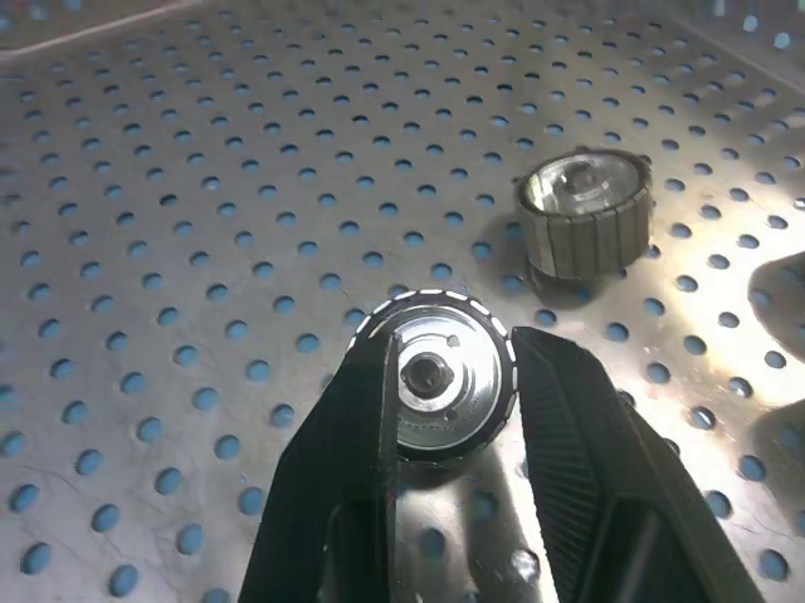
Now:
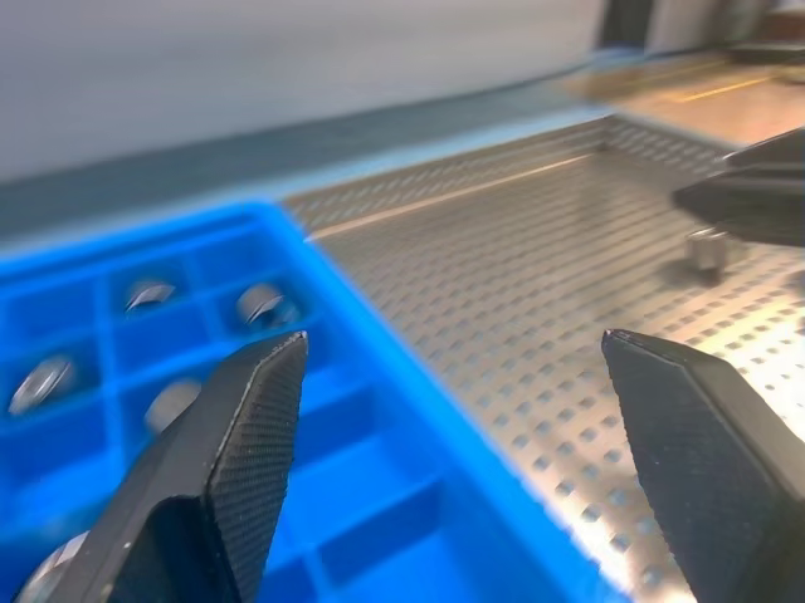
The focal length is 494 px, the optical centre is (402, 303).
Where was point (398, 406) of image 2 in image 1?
out of view
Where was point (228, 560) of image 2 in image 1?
on the gripper
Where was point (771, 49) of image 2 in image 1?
out of view
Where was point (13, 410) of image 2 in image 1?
out of view
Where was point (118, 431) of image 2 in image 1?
out of view
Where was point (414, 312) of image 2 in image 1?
out of view
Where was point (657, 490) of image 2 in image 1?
on the gripper
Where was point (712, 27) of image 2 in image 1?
out of view
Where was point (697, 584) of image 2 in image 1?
on the gripper
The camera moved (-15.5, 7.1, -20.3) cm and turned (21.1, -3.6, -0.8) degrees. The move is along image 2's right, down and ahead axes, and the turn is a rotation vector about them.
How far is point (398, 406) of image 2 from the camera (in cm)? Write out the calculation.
Same point in image 1: out of view, so can't triangulate
Depth by eye ≈ 20.9 cm
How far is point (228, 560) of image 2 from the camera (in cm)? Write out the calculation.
Same point in image 1: it moves with the camera, so can't triangulate
Depth by eye ≈ 6.4 cm
